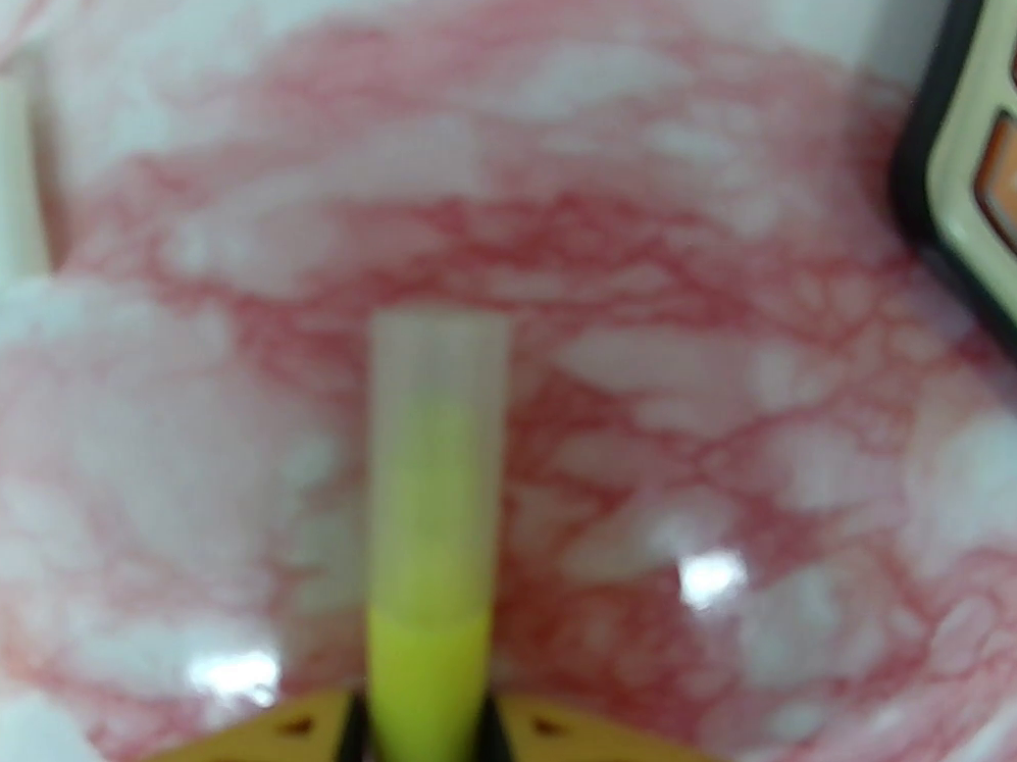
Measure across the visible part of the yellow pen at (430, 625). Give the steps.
Actual size ~ 1.5 cm
Endpoints: (368, 624), (490, 627)
Size in pixels = sqrt((490 - 368)**2 + (627 - 624)**2) = 122 px
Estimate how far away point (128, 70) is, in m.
0.081
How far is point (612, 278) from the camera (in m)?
0.079
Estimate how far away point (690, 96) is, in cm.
7.4
